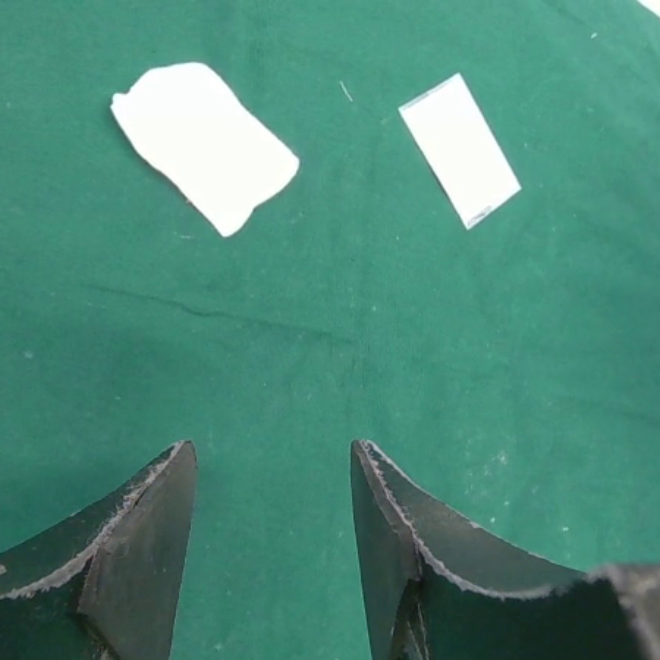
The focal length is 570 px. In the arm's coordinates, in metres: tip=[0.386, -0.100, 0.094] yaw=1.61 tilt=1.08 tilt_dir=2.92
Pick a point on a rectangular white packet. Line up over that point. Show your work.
Rectangular white packet: pixel (459, 150)
Spot straight below the gripper: (192, 453)
Error right in the picture ≈ 0.137 m
Error up in the picture ≈ 0.161 m
Picture right, in the arm's axes = (cos(yaw), sin(yaw)) = (cos(1.61), sin(1.61)) = (-0.039, 0.999)
Picture up, in the arm's axes = (-sin(yaw), cos(yaw)) = (-0.999, -0.039)
Move = error right · picture right + error up · picture up = 0.137 · (-0.039, 0.999) + 0.161 · (-0.999, -0.039) = (-0.166, 0.131) m
Target = tip + move = (0.386, -0.100) + (-0.166, 0.131) = (0.220, 0.031) m
Distance to move = √((-0.166)² + 0.131²) = 0.211 m
Lined up to begin with (within 0.02 m)? 0.211 ≥ 0.02, so no
